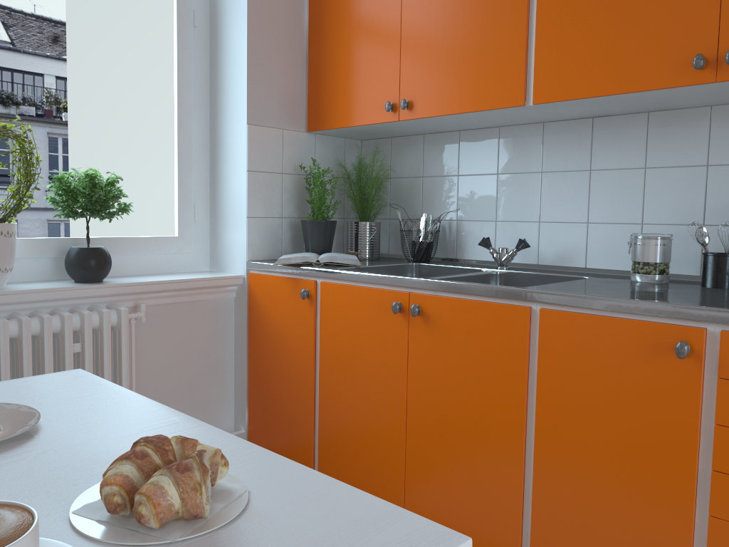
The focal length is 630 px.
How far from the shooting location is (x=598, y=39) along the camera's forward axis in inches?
72.5

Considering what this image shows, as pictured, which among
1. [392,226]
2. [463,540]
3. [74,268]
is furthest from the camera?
[392,226]

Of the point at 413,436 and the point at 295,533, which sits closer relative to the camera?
the point at 295,533

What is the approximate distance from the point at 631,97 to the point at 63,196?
1.85 metres

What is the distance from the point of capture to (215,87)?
2674 mm

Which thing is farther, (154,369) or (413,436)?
(154,369)

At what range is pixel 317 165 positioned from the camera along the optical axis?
259 cm

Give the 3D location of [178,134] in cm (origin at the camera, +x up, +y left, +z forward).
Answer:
(54, 69, 259)

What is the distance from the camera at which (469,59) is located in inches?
84.7

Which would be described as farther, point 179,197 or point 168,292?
point 179,197

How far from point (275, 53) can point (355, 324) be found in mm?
1216

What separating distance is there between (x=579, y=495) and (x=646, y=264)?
0.73 m

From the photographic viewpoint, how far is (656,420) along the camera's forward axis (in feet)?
4.85

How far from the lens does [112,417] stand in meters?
0.87

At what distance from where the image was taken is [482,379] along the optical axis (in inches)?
71.2

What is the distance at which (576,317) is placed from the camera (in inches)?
63.2

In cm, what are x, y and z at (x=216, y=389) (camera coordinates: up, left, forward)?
(-51, 53, 262)

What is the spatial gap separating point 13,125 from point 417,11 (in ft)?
4.70

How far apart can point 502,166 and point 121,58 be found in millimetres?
1527

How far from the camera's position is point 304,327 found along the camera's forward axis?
2.34 m

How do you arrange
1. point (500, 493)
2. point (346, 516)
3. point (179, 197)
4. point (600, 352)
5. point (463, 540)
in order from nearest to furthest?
point (463, 540) < point (346, 516) < point (600, 352) < point (500, 493) < point (179, 197)

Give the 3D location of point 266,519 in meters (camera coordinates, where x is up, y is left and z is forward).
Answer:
(-0.24, 0.07, 0.59)

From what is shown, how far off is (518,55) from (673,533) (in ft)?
4.68
